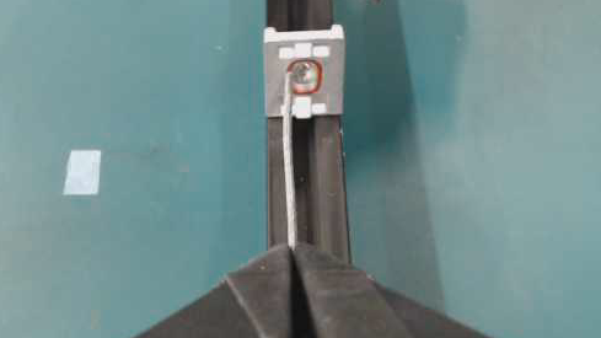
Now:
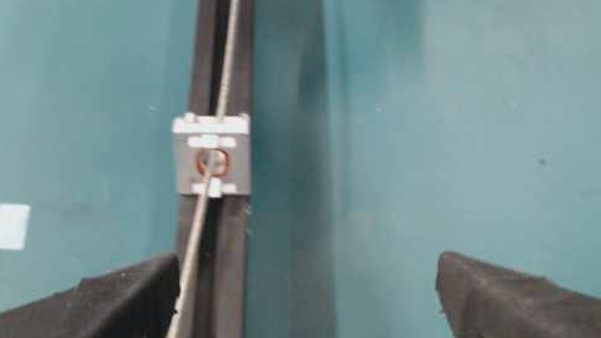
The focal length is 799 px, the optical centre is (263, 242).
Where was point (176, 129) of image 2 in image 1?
[266, 39]
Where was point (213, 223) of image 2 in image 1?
[304, 148]
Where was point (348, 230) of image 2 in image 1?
[439, 158]
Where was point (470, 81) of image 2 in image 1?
[554, 1]
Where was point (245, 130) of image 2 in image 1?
[340, 36]
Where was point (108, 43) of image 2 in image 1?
out of view
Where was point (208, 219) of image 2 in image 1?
[299, 143]
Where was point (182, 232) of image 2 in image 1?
[275, 158]
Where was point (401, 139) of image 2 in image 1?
[486, 63]
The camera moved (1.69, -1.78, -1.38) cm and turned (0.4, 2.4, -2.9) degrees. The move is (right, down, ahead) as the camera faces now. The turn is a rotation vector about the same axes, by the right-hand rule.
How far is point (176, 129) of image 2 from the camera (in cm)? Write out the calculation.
In image 1: (266, 39)
Lens distortion: small
Corrected for the turn = (266, 39) rotated by (-0.4, -2.4, 2.9) degrees = (243, 44)
Shift in y = 44 - 129 = -85 px
Pixels from centre = 44 - 242 = -198 px
Depth = (focal length * move down - pixels from centre * move ahead) / shift = (799 * (-1.78) - (-198) * (-1.38)) / (-85) = (-1422.22 - 273.24) / (-85) = -1695.46 / (-85) = 19.9 cm
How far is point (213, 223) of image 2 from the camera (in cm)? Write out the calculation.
In image 1: (304, 148)
Lens distortion: small
Corrected for the turn = (304, 148) rotated by (-0.4, -2.4, 2.9) degrees = (275, 155)
Shift in y = 155 - 223 = -68 px
Pixels from centre = 155 - 242 = -87 px
Depth = (focal length * move down - pixels from centre * move ahead) / shift = (799 * (-1.78) - (-87) * (-1.38)) / (-68) = (-1422.22 - 120.06) / (-68) = -1542.28 / (-68) = 22.7 cm
